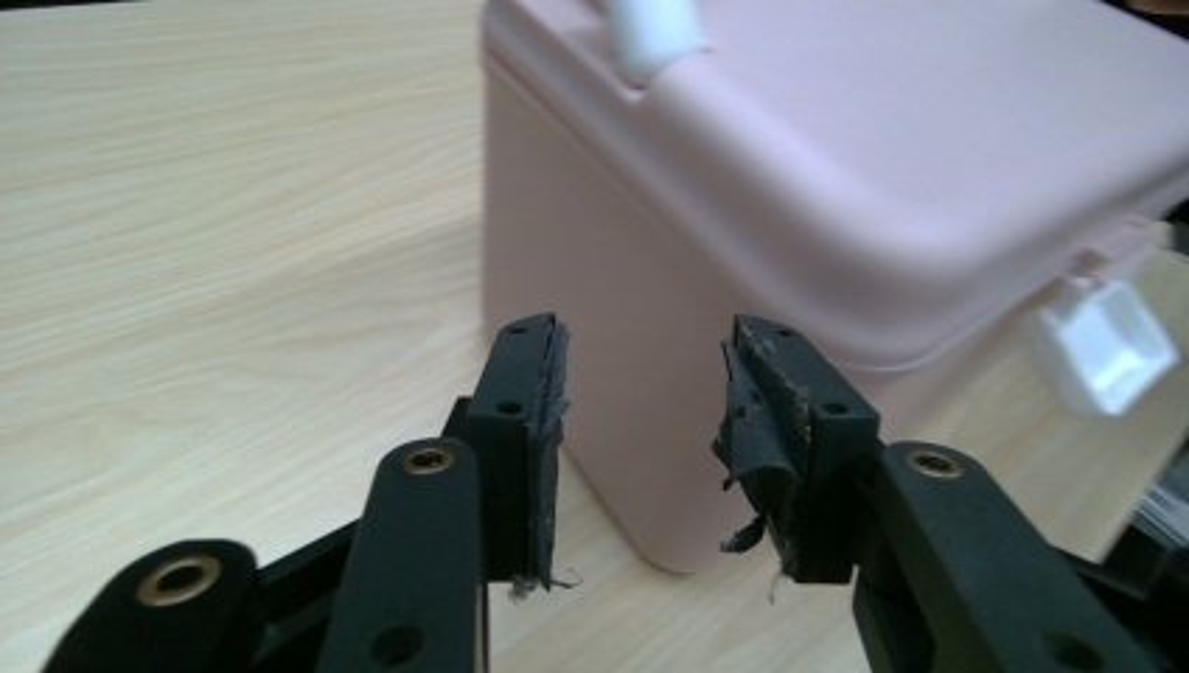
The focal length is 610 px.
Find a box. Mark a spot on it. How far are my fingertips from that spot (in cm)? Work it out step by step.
Where the fingertips would meet: pixel (646, 377), depth ~ 11.4 cm
Box: pixel (853, 175), depth ~ 11.6 cm
Forward = object depth - fingertip depth = 11.6 - 11.4 = 0.2 cm
Right of the fingertips ~ 4.0 cm
Down from the fingertips ~ -3.8 cm
Distance = sqrt(forward**2 + right**2 + down**2) = sqrt(0.2**2 + 4.0**2 + (-3.8)**2) = 5.5 cm
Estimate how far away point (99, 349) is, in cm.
23.5
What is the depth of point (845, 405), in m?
0.076
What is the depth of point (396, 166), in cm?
34.0
